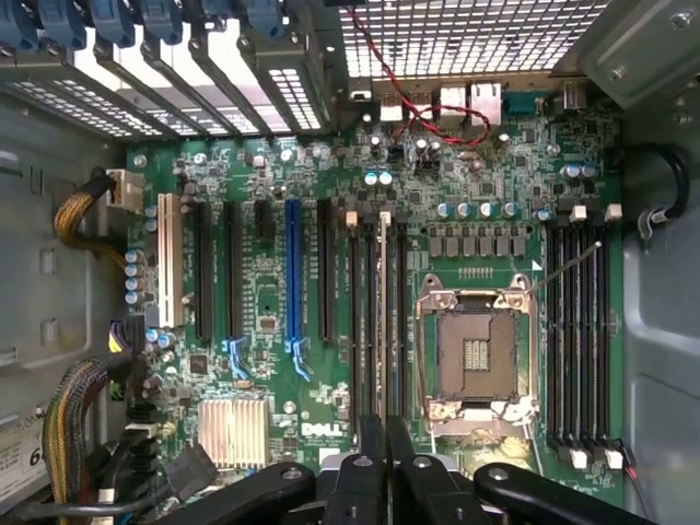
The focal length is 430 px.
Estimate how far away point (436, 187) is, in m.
0.28
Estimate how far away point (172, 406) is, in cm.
29.1
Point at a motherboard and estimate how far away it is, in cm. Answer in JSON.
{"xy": [319, 283], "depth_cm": 27.4}
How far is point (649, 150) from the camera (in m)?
0.24
